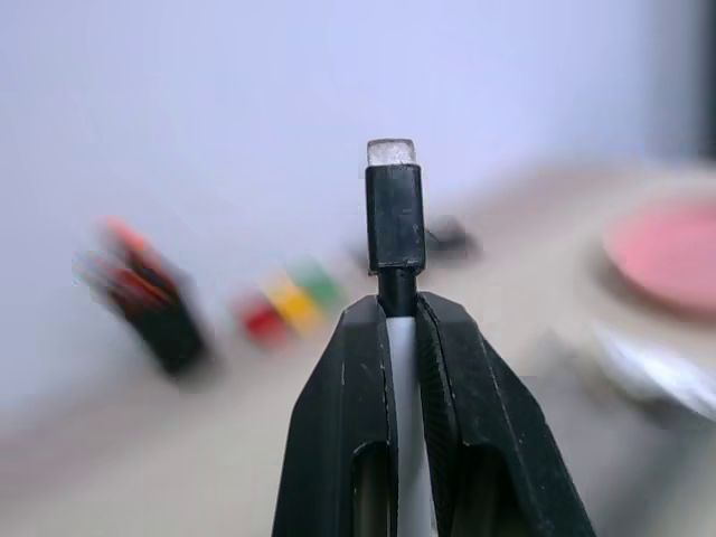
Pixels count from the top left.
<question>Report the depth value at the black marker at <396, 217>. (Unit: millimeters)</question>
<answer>101 mm.</answer>
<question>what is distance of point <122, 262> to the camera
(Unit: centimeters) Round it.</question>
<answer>47 cm.</answer>
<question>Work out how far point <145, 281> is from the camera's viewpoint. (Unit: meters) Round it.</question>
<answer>0.48 m.</answer>
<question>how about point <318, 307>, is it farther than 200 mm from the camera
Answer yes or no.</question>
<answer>Yes.</answer>
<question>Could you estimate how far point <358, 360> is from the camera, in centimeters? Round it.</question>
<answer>7 cm.</answer>
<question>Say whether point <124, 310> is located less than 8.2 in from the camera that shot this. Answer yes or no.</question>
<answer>No.</answer>
